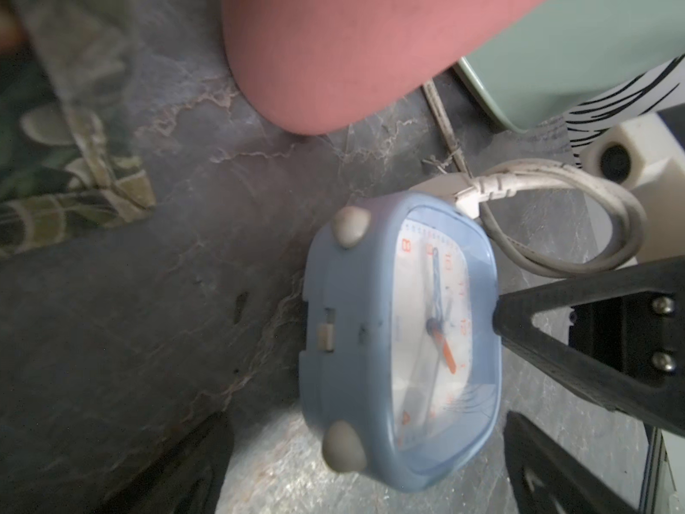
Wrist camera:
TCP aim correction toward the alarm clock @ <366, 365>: 1 mm left, 28 mm up.
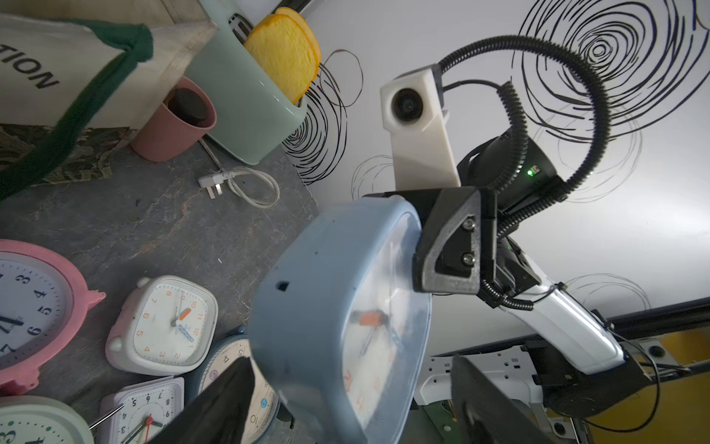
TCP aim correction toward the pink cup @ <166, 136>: 239 mm left, 39 mm up.
